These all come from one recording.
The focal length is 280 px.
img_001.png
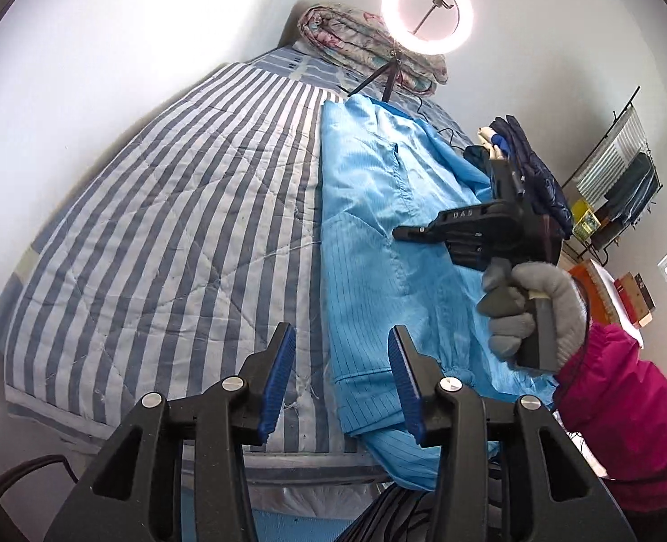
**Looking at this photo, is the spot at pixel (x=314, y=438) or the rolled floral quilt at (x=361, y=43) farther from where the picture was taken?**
The rolled floral quilt at (x=361, y=43) is further away.

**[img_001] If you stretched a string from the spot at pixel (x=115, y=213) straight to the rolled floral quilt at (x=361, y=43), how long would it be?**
Best guess: 1223 mm.

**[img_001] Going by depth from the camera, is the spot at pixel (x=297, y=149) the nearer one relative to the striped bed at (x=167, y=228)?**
no

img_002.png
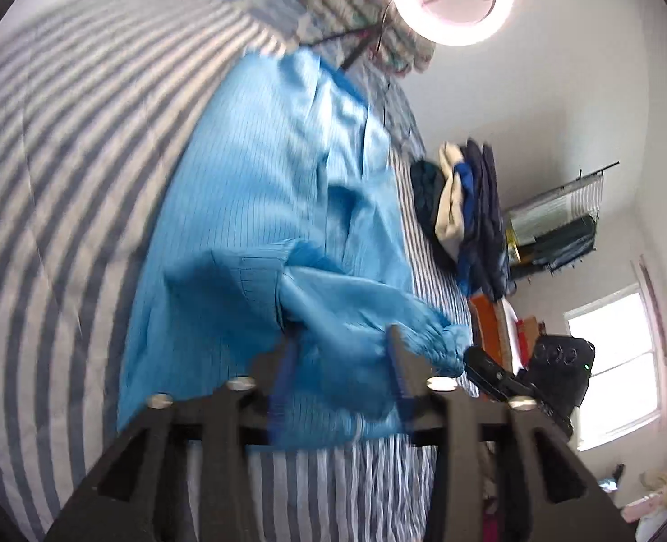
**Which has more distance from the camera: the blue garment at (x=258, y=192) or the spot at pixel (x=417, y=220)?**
The spot at pixel (x=417, y=220) sits farther back.

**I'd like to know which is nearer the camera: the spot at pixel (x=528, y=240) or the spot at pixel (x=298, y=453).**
The spot at pixel (x=298, y=453) is closest.

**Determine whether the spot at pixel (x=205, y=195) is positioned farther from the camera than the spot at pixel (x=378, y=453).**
no

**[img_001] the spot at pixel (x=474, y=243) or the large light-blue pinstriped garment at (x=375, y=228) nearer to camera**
That would be the spot at pixel (x=474, y=243).

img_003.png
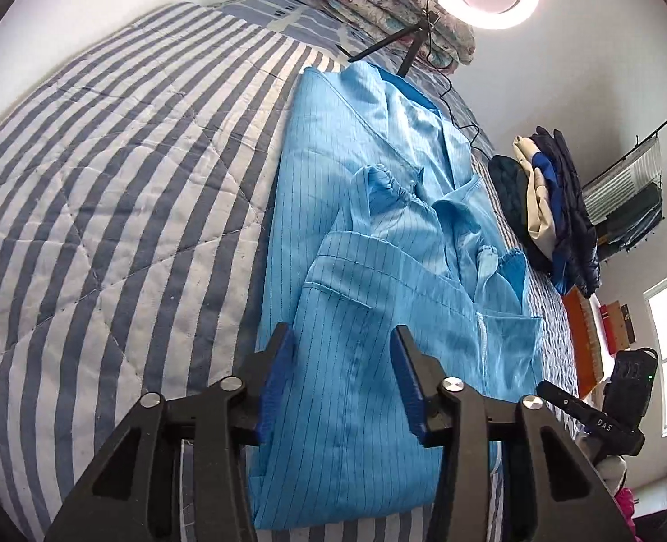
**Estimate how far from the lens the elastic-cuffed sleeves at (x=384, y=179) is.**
I'd say 206 mm.

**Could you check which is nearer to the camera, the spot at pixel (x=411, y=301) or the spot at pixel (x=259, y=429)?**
The spot at pixel (x=259, y=429) is the nearer one.

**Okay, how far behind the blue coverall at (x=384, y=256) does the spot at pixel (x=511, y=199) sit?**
Depth difference is 318 mm.

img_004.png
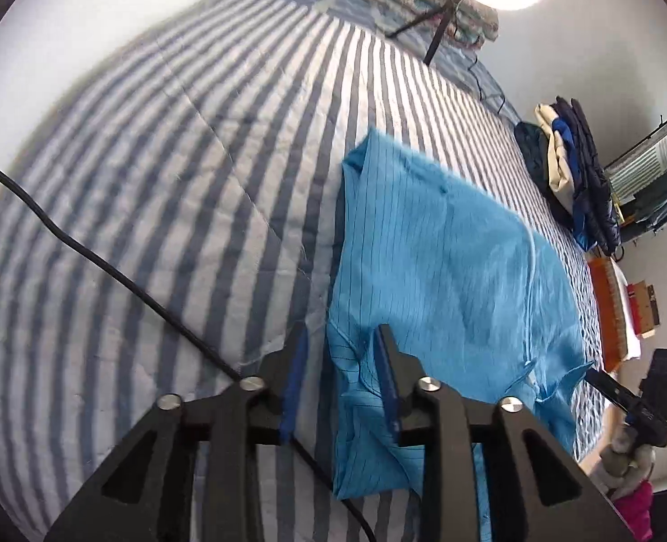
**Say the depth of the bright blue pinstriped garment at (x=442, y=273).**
Depth: 177 mm.

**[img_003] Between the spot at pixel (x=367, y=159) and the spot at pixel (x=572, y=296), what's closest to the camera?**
The spot at pixel (x=367, y=159).

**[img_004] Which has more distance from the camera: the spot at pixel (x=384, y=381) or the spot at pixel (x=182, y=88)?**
Farther: the spot at pixel (x=182, y=88)

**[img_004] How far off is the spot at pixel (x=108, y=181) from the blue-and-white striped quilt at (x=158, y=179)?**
37 mm or so.

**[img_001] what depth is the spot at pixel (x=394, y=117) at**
The depth is 567 mm.

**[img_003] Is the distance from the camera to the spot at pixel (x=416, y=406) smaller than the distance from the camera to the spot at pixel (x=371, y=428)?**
yes

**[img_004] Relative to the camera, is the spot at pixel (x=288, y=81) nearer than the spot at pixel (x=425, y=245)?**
no

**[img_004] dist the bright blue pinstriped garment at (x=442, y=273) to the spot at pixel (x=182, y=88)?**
About 254 mm, straight-line.

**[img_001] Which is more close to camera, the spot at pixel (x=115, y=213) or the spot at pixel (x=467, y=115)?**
The spot at pixel (x=115, y=213), by the look of it.

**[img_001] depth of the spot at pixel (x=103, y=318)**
146 mm or so.

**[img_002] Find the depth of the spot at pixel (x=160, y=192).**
Depth: 158 mm.

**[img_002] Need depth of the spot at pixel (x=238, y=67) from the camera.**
That's 239 mm.

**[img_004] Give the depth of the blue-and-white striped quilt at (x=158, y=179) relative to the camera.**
144 mm.

